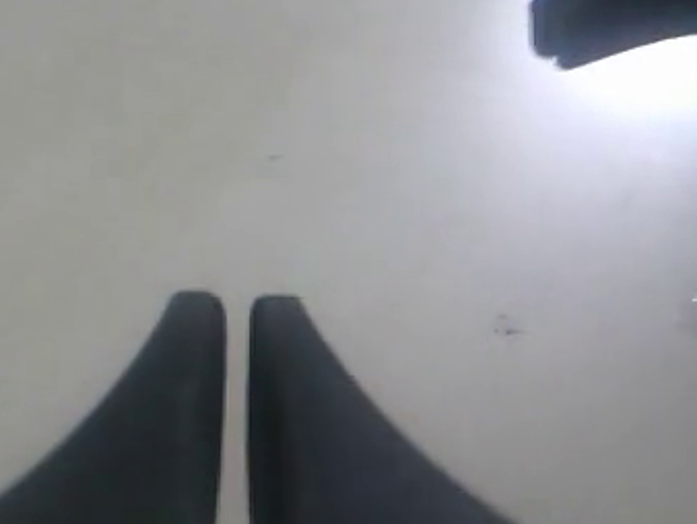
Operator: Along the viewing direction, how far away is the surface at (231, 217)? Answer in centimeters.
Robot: 41.9 centimeters
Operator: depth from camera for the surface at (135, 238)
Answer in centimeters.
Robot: 40.0 centimeters
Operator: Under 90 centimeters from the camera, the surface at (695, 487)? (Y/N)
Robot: Y
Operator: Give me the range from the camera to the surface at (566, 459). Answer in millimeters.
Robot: 365 millimeters
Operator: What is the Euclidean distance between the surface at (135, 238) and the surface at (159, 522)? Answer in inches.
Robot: 13.4 inches
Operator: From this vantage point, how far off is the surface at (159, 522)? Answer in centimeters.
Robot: 6.9 centimeters
